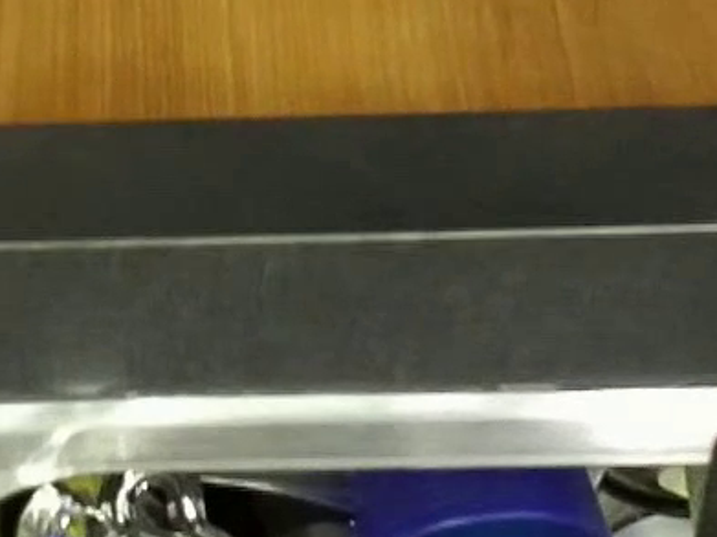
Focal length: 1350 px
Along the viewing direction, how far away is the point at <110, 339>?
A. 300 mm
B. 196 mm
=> A
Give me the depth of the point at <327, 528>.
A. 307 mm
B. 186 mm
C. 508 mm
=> C
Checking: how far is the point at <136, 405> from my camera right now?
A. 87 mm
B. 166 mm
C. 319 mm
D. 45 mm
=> C
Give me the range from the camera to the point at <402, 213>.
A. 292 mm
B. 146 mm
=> A
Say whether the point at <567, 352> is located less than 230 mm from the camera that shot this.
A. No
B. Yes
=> A
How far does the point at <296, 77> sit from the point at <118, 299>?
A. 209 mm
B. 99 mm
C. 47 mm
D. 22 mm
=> B
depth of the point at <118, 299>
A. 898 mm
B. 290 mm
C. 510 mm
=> B
